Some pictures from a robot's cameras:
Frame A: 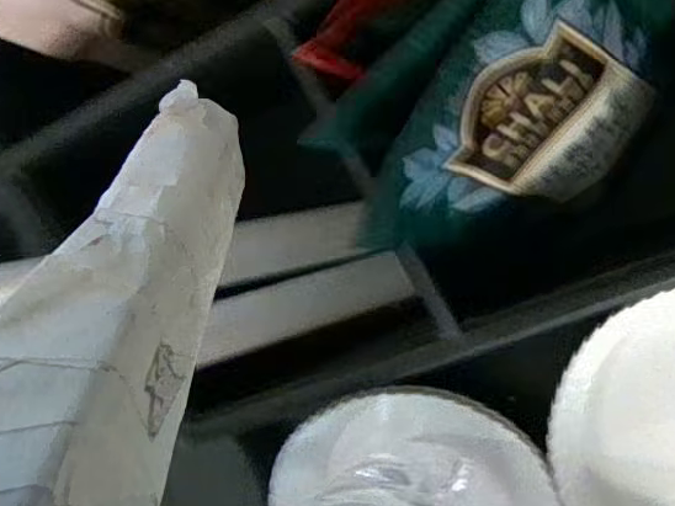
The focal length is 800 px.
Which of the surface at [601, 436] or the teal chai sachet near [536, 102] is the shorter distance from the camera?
The teal chai sachet near [536, 102].
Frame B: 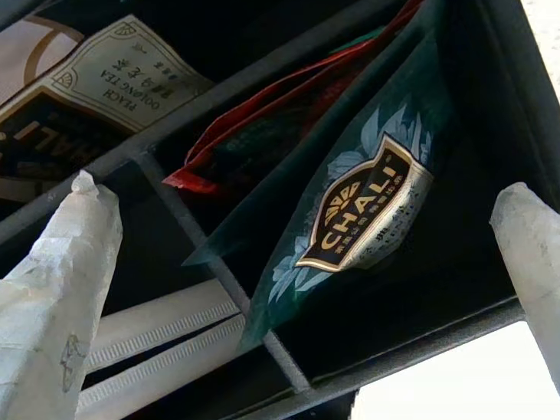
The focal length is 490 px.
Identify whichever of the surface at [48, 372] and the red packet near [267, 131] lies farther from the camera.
The red packet near [267, 131].
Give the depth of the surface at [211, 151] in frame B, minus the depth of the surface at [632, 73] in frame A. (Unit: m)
-0.040 m.
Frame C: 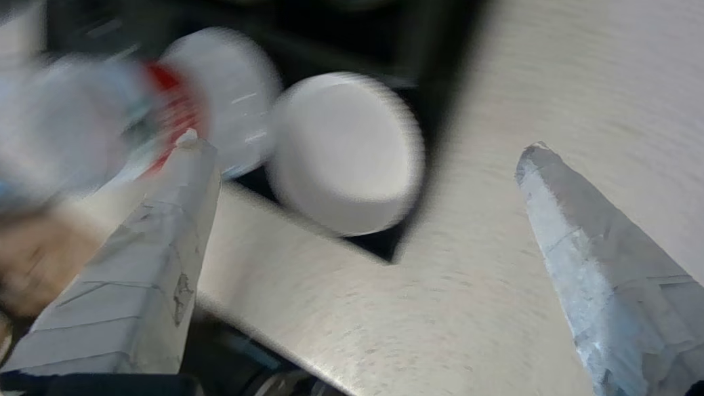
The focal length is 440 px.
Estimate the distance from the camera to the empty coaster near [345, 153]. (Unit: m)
Roughly 0.277 m.
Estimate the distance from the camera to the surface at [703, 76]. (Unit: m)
Roughly 0.202 m.
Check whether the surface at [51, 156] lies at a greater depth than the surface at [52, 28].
No.
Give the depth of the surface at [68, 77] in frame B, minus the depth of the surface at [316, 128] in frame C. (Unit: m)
-0.138 m.
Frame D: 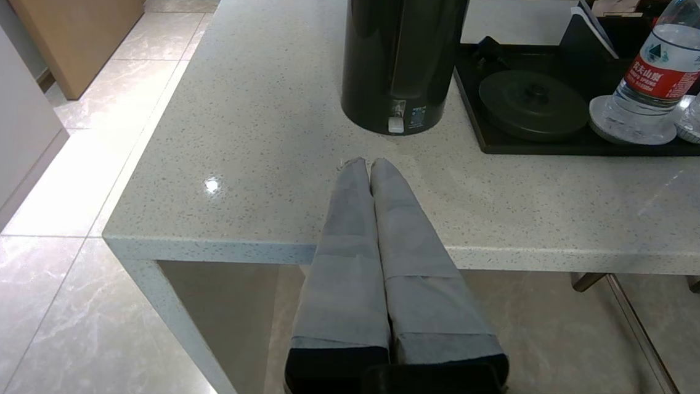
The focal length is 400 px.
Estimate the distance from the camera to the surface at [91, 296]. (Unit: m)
Roughly 1.159 m.
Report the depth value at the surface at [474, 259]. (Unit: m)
Roughly 0.386 m.
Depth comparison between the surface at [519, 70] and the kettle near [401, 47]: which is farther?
The surface at [519, 70].
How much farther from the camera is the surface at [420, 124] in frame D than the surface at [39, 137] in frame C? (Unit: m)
0.271 m.
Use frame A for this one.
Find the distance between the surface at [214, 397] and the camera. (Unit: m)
Roughly 0.218 m.
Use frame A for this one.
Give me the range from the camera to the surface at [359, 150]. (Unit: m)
Roughly 0.161 m.
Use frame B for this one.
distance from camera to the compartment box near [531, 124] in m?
Roughly 0.117 m.
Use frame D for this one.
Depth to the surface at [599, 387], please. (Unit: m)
Roughly 1.048 m.
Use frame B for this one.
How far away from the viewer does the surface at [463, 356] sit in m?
Roughly 0.179 m.
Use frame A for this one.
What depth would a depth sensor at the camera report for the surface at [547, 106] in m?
Roughly 0.158 m.
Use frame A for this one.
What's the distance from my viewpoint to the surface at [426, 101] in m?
Roughly 0.145 m.
